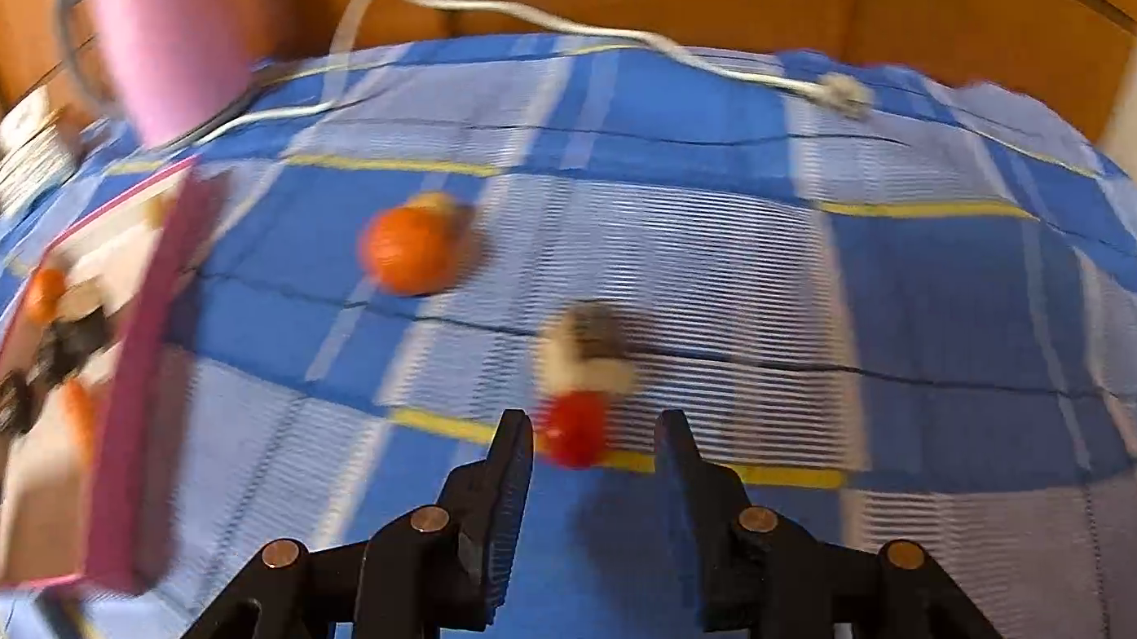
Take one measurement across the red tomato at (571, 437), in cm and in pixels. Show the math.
True span ≈ 2.4 cm
Opposite edges: (571, 392), (571, 467)
Span in pixels = 467 - 392 = 75 px
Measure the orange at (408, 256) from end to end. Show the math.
True span ≈ 3.9 cm
Opposite edges: (406, 204), (411, 295)
Span in pixels = √((411 - 406)² + (295 - 204)²) = 91 px
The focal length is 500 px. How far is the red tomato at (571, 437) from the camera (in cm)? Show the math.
Depth = focal length × true span / span in pixels = 500 × 2.4 / 75 = 16.0 cm
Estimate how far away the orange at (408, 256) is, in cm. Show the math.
Depth = focal length × true span / span in pixels = 500 × 3.9 / 91 = 21.4 cm
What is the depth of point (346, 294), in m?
0.22
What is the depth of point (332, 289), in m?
0.22
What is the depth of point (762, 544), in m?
0.07
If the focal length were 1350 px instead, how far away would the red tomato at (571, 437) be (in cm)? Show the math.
Depth = focal length × true span / span in pixels = 1350 × 2.4 / 75 = 43.2 cm
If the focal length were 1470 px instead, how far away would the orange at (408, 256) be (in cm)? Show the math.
Depth = focal length × true span / span in pixels = 1470 × 3.9 / 91 = 63.0 cm
